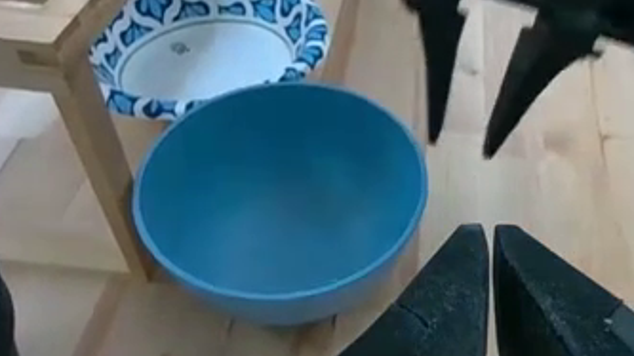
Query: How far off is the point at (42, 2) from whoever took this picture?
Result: Approx. 27.4 centimeters
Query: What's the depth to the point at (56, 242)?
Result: Approx. 39.8 centimeters
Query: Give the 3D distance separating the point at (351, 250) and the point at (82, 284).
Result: Approx. 15.0 centimeters
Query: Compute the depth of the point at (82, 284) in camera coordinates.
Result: Approx. 37.7 centimeters
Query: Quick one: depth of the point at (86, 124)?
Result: Approx. 28.6 centimeters
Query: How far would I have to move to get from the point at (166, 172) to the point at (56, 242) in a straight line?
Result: Approx. 9.6 centimeters
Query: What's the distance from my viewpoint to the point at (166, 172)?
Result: Approx. 34.9 centimeters
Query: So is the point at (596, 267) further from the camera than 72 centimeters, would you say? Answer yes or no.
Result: No
